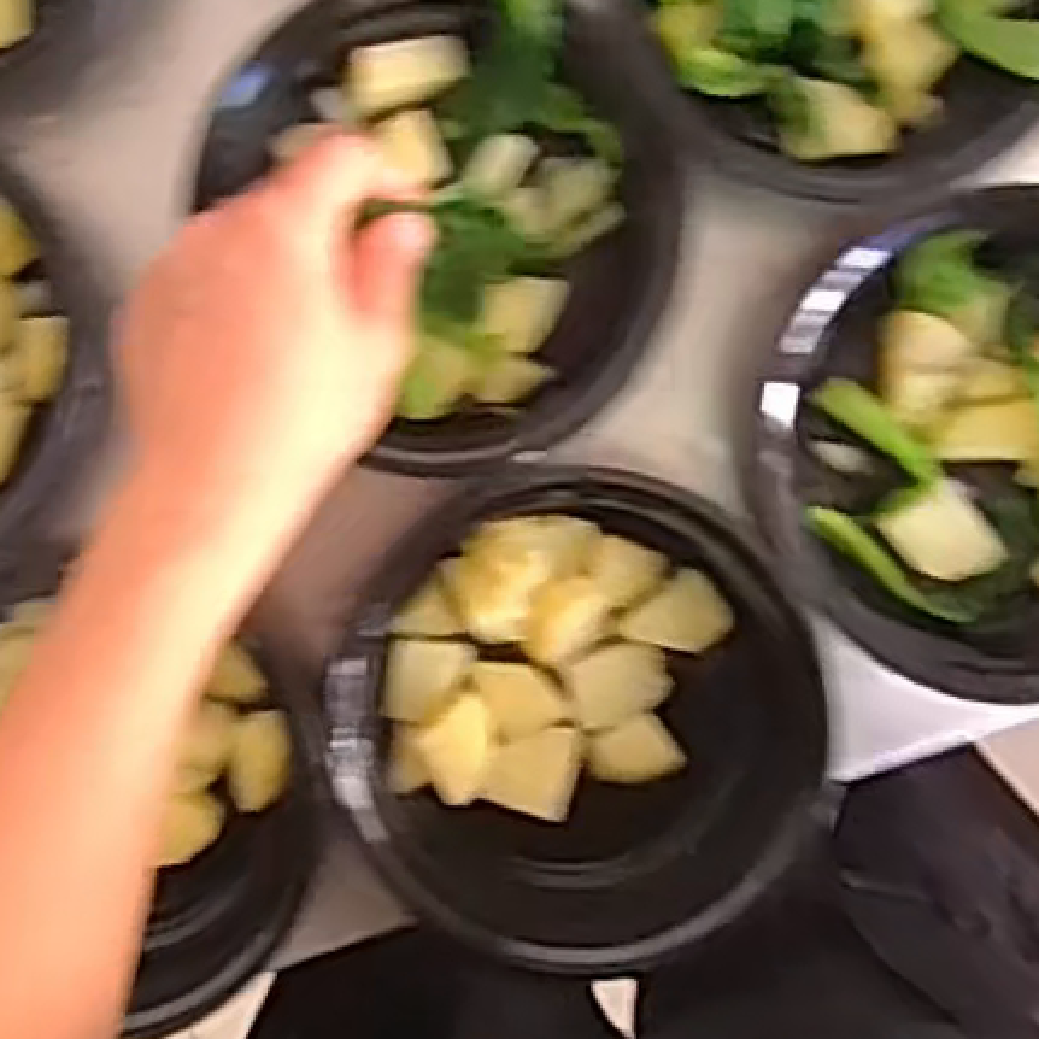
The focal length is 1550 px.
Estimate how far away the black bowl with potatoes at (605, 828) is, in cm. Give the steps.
Opposite edges: (321, 717), (829, 717)
Real span ~ 17.2 cm
Span in pixels = 829 - 321 = 508 px
Depth = focal length * real span / span in pixels = 1550 * 17.2 / 508 = 52.5 cm
